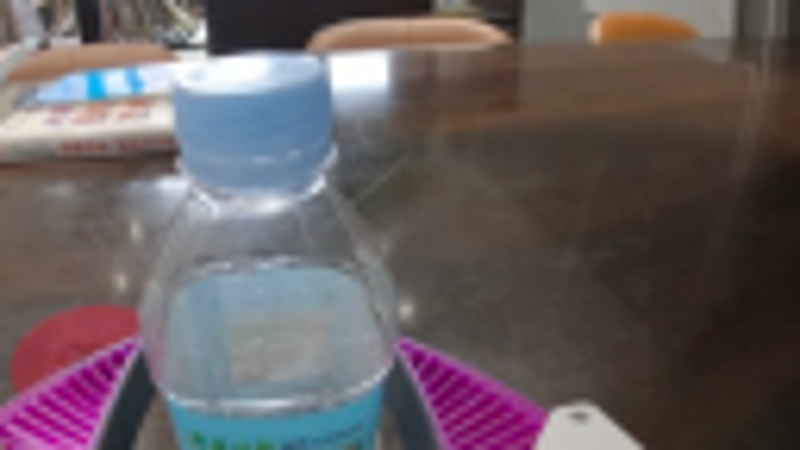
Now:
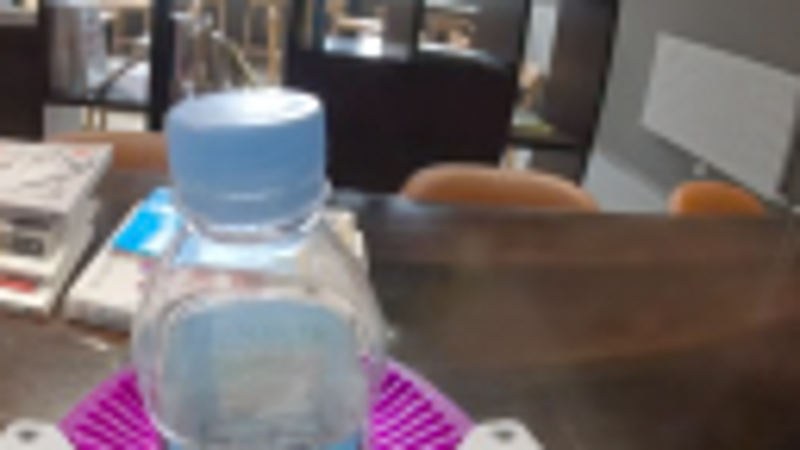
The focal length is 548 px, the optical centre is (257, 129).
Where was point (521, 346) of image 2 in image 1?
[415, 123]
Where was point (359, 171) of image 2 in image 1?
hidden
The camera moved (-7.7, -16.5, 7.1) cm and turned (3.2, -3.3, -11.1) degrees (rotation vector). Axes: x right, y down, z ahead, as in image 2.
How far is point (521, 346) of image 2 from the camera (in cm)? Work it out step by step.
In image 1: (415, 123)
Lens distortion: too large to triangulate
Estimated depth ≈ 48.6 cm
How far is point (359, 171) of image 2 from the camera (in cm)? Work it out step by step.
In image 1: hidden, so can't triangulate
Estimated depth ≈ 172.2 cm
